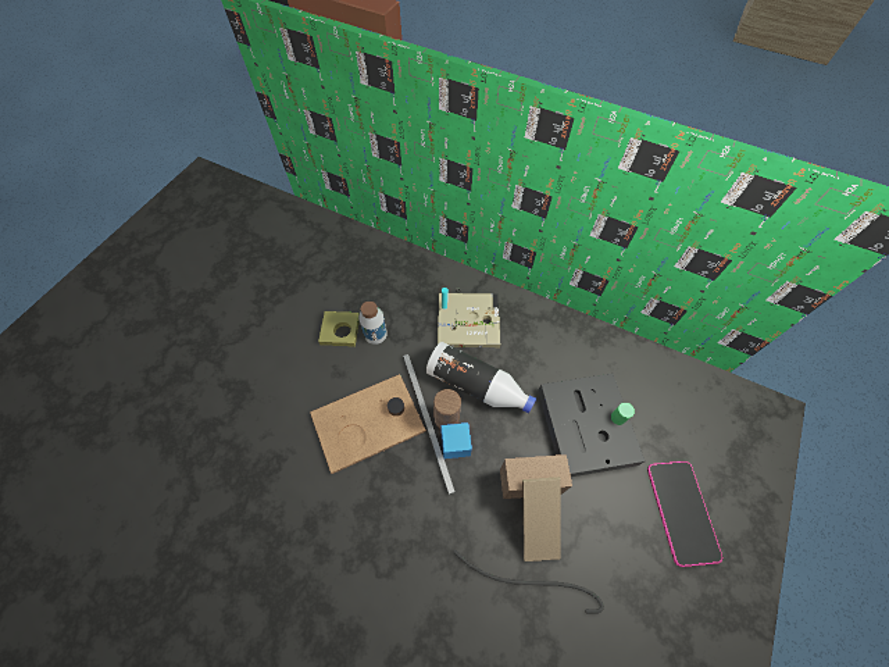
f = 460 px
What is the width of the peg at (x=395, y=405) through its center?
31 millimeters
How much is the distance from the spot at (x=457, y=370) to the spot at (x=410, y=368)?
107 millimeters
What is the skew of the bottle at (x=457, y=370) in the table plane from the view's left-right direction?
29 deg
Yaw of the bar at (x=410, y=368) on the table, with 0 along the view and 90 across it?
19 deg
